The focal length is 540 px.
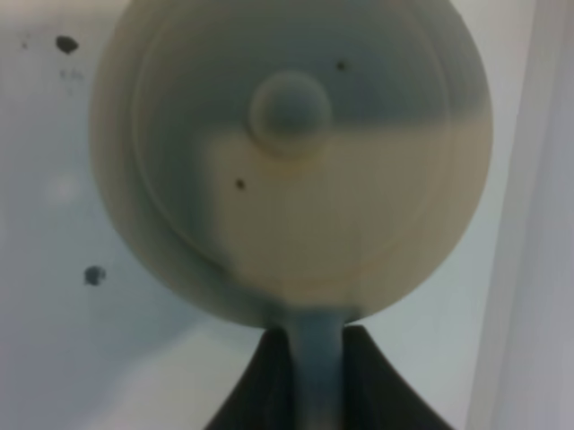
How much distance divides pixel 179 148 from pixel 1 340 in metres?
0.107

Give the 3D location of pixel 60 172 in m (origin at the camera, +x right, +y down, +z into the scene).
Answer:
(-0.082, -0.016, 0.198)

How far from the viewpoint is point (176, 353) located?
0.259 m

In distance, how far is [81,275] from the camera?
21.3 cm

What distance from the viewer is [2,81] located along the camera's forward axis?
0.178 m

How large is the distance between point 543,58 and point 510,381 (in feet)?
0.880

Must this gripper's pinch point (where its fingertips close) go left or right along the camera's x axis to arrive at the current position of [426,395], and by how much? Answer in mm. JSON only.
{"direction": "right", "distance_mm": 100}

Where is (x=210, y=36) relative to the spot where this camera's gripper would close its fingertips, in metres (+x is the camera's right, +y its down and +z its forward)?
(-0.024, -0.079, 0.029)

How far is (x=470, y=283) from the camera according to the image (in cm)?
41.5

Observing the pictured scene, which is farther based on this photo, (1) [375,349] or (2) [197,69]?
(2) [197,69]

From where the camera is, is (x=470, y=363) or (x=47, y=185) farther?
(x=470, y=363)

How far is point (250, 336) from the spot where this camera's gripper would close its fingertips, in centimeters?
17.5

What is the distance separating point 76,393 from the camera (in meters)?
0.227

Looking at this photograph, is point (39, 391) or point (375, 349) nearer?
point (375, 349)

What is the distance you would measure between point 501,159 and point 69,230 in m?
0.313

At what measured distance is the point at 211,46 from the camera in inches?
5.90

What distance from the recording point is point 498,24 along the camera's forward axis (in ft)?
1.176

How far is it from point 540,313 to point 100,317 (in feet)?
1.204

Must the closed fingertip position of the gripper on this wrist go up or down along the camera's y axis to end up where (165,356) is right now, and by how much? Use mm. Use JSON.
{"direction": "down", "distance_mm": 36}

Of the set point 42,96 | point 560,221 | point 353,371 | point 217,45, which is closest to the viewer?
point 353,371

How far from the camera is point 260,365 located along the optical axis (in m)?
0.098

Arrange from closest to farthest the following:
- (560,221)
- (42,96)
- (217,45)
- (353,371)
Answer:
(353,371)
(217,45)
(42,96)
(560,221)

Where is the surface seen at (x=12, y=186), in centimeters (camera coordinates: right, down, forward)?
(-9.4, -1.0, 18.7)

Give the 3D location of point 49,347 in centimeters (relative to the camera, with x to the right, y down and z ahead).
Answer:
(-9.2, 5.1, 21.2)

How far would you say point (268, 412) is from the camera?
0.084m

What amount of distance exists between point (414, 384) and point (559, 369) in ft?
0.471

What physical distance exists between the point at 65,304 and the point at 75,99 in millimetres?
78
